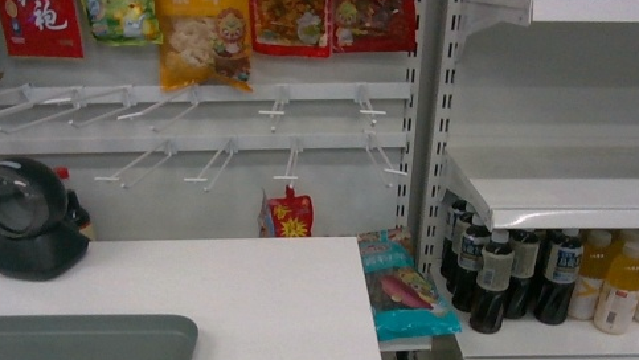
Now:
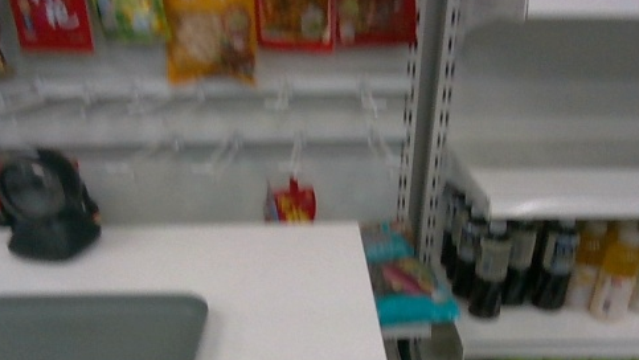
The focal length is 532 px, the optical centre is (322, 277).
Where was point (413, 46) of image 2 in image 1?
[412, 51]
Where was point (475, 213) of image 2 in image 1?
[476, 222]
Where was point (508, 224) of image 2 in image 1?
[510, 233]
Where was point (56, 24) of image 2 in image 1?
[44, 28]
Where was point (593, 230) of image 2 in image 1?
[597, 241]
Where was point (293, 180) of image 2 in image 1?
[289, 189]
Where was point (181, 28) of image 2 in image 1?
[174, 32]
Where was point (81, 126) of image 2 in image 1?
[71, 132]
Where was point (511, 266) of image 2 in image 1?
[513, 277]
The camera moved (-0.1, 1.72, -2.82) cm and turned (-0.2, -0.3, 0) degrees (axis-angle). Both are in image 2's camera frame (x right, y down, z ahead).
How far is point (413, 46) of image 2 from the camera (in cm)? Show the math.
In image 1: (412, 51)
Lens distortion: small
Corrected for the turn = (412, 51) rotated by (0.2, 0.3, 0) degrees = (415, 49)
Disparity in y = 49 - 46 = 3 px, too small to triangulate
Depth by eye ~ 102.0 cm
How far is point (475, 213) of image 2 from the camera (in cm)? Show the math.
In image 1: (476, 222)
Lens distortion: small
Corrected for the turn = (476, 222) rotated by (0.2, 0.3, 0) degrees = (479, 220)
Disparity in y = 220 - 213 = 7 px, too small to triangulate
Depth by eye ~ 102.8 cm
